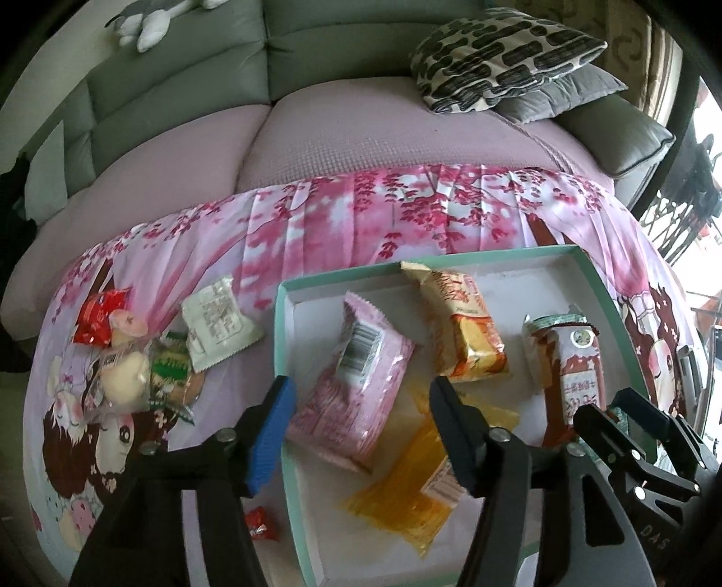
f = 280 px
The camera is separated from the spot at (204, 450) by three inches.
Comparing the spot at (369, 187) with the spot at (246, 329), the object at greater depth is the spot at (369, 187).
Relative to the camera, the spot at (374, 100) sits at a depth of eighteen inches.
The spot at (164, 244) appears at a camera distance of eleven inches.
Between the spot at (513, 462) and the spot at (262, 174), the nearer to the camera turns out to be the spot at (513, 462).
